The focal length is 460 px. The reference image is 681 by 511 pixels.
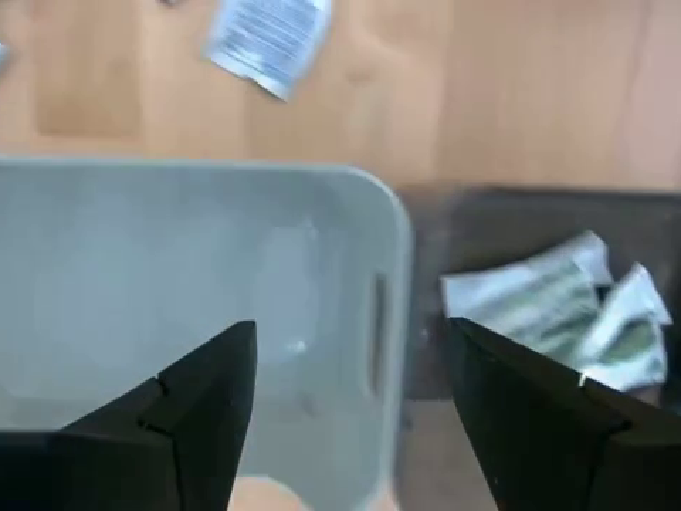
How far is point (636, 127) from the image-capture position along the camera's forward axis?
0.802 ft

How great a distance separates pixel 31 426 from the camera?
0.209m

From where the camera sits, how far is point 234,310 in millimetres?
230

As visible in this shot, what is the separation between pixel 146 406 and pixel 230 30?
18.4 centimetres

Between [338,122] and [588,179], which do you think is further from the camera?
[588,179]

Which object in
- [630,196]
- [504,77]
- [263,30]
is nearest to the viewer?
[263,30]

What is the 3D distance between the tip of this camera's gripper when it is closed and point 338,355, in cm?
14.2

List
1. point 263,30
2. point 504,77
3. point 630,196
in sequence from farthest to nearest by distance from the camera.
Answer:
point 630,196
point 504,77
point 263,30

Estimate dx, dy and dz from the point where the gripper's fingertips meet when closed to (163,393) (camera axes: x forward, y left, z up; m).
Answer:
(-0.044, 0.028, -0.001)

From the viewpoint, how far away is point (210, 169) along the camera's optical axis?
0.213 metres

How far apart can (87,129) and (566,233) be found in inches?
9.57

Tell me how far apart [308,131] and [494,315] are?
0.132m

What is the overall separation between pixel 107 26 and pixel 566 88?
0.711 ft

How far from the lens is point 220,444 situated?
7.5cm

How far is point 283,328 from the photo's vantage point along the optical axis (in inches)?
9.32

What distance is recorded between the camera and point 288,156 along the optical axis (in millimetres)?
219

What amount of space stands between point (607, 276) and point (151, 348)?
23.3 centimetres

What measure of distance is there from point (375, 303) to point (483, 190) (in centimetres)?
9.2

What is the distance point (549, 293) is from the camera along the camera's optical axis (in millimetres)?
237

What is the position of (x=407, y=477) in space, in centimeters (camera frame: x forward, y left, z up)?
(27.0, -3.9, -12.9)

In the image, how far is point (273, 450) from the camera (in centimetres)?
20.8

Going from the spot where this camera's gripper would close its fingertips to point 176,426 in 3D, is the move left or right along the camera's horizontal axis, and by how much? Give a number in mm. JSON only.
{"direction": "left", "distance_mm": 23}

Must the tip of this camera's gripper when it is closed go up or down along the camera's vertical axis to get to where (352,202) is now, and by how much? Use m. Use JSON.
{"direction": "up", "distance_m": 0.045}

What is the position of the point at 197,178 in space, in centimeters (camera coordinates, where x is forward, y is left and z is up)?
(21.3, 6.8, 3.7)

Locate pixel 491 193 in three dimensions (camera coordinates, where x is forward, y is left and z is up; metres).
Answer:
(0.238, -0.075, 0.031)

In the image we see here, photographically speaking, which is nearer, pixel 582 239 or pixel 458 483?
pixel 582 239

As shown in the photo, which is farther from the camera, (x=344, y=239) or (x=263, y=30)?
(x=344, y=239)
